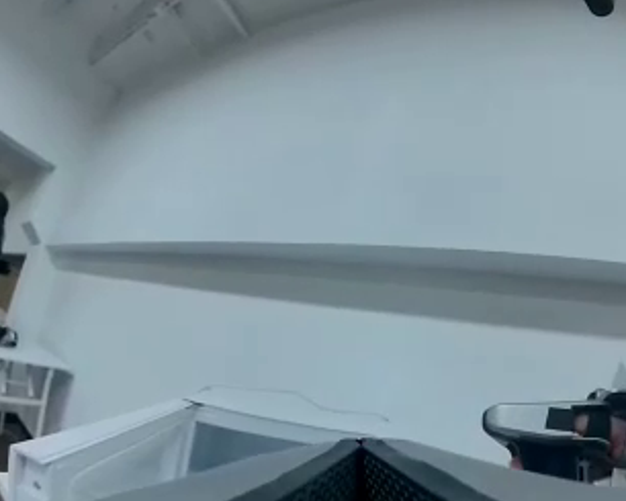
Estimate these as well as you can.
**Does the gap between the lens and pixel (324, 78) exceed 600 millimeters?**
Yes

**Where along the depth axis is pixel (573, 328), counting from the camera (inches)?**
The camera is separated from pixel (573, 328) by 26.0 inches.

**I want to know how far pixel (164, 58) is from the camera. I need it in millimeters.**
Pixel (164, 58) sits 2423 millimeters from the camera.

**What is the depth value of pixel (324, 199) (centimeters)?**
Pixel (324, 199) appears at a camera distance of 103.4 centimeters.

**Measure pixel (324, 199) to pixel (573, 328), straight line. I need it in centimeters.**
Pixel (573, 328) lies at a distance from pixel (324, 199) of about 86.8 centimeters.

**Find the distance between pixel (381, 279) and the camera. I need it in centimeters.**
From where the picture was taken, pixel (381, 279) is about 99.4 centimeters away.

